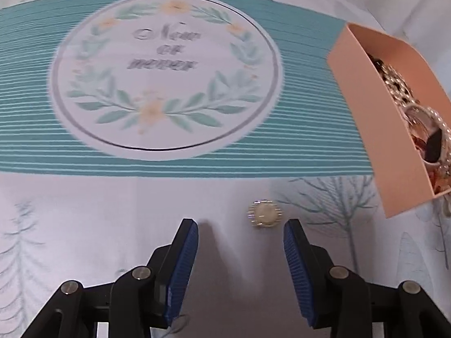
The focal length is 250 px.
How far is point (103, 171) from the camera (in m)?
0.135
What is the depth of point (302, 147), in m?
0.177
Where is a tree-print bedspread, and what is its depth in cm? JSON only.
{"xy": [45, 218], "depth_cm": 11.2}
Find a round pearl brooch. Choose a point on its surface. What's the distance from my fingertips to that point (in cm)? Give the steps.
Where the fingertips would meet: at (241, 222), depth ≈ 13.1 cm
Round pearl brooch: at (264, 213), depth ≈ 14.7 cm
Forward = object depth - fingertip depth = 14.7 - 13.1 = 1.6 cm
Right of the fingertips ≈ 1.4 cm
Down from the fingertips ≈ -0.1 cm
Distance = √(forward² + right² + down²) = √(1.6² + 1.4² + (-0.1)²) = 2.1 cm
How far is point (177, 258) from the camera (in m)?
0.087
